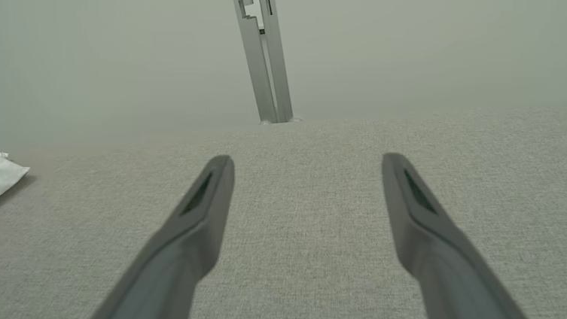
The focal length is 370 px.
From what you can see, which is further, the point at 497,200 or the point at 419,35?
the point at 419,35

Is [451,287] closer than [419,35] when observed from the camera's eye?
Yes

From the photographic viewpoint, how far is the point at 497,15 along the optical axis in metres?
0.649

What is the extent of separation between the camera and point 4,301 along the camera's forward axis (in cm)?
29.1

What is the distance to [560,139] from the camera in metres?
0.358

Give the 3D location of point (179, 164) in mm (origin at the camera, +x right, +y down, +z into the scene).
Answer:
(-120, 6, 434)

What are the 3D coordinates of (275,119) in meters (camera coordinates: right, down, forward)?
(-0.017, -0.090, 0.833)

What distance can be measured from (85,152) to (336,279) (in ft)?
1.360

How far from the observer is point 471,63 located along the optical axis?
2.298ft

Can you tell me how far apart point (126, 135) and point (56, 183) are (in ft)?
1.607

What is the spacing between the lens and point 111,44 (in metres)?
0.794

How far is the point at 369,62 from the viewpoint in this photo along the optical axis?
2.399ft

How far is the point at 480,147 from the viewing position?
36.5cm

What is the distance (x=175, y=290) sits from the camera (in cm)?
7.2

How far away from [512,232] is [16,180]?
0.506 m

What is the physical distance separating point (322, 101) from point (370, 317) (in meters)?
0.601

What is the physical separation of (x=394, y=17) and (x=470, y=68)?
0.182 metres

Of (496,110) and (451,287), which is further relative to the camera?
(496,110)

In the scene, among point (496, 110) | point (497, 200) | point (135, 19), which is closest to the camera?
point (497, 200)

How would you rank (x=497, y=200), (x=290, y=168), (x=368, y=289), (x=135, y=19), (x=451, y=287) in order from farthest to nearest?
(x=135, y=19) → (x=290, y=168) → (x=497, y=200) → (x=368, y=289) → (x=451, y=287)

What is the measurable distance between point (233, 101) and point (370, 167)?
51.6cm

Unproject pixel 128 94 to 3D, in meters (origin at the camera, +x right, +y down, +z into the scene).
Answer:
(-0.356, -0.149, 0.851)

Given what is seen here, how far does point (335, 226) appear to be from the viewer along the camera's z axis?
29.9cm
